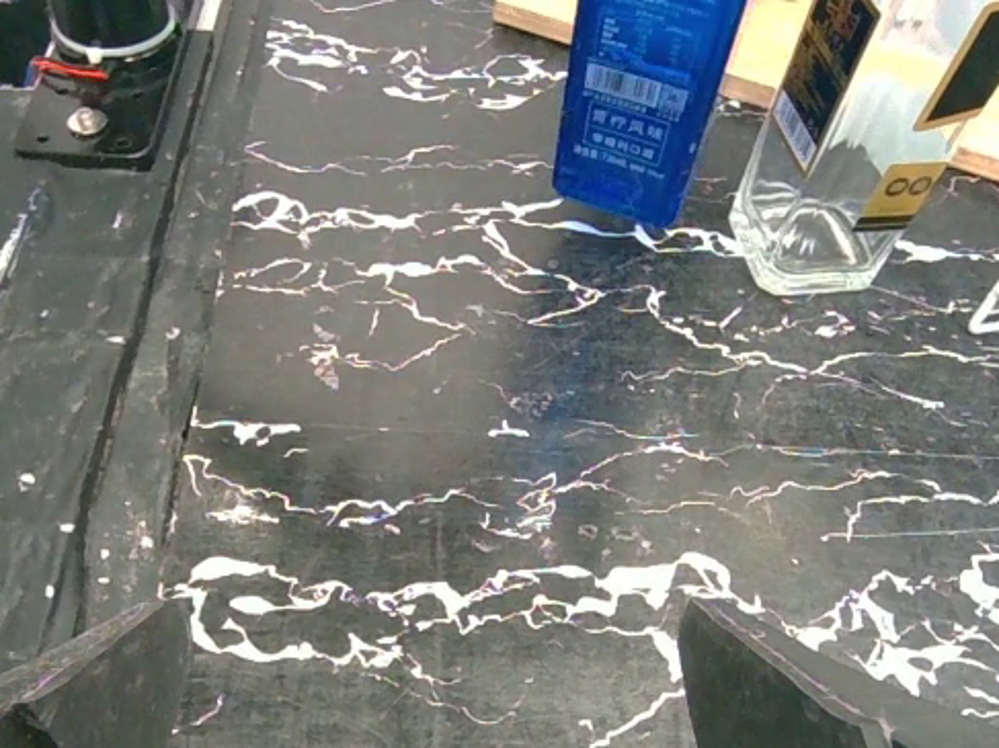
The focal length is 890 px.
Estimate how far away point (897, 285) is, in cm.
43.1
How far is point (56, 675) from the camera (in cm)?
10.5
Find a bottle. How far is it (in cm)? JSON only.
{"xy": [899, 70], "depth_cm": 32.6}
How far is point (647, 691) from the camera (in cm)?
31.7
